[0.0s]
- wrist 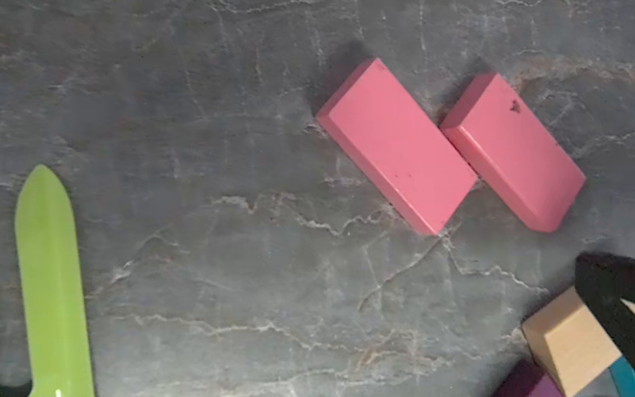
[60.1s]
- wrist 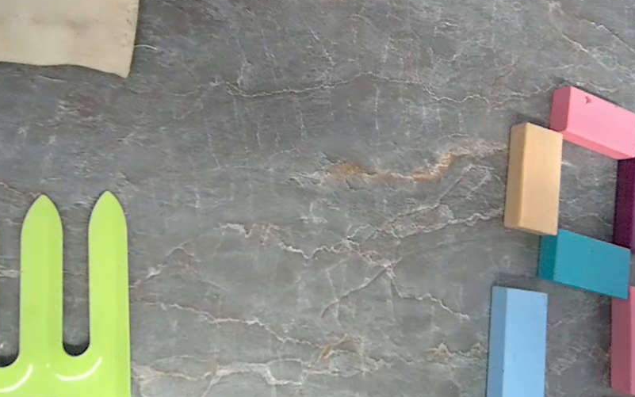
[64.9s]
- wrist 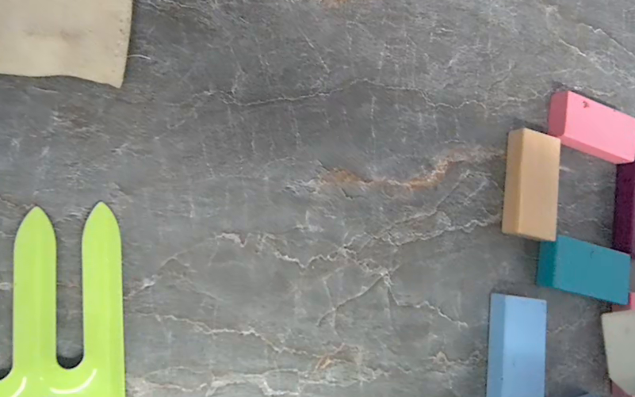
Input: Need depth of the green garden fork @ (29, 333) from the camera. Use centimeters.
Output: about 23.0 centimeters
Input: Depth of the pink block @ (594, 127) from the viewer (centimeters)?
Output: about 34.1 centimeters
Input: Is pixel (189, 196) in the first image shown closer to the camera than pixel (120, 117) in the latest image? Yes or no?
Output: yes
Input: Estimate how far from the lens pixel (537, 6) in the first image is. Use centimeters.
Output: about 22.9 centimeters
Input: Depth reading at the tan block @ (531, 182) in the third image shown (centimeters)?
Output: about 32.0 centimeters
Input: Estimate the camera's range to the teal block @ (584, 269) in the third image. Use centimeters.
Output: about 33.1 centimeters
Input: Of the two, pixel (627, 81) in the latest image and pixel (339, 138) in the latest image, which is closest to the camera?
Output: pixel (339, 138) in the latest image
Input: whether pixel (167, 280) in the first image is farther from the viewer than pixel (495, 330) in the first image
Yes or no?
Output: no
